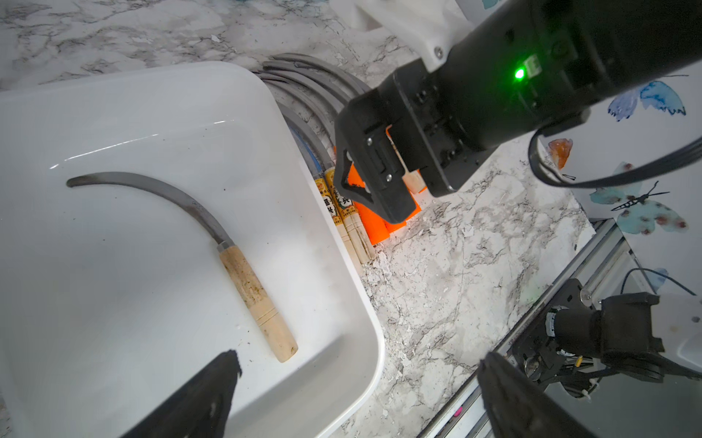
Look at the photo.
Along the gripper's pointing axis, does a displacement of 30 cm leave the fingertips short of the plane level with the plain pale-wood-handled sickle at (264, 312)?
no

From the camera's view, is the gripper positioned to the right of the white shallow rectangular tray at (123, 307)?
yes

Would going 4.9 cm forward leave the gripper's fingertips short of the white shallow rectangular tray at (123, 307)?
yes

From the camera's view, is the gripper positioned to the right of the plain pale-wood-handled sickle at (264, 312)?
yes

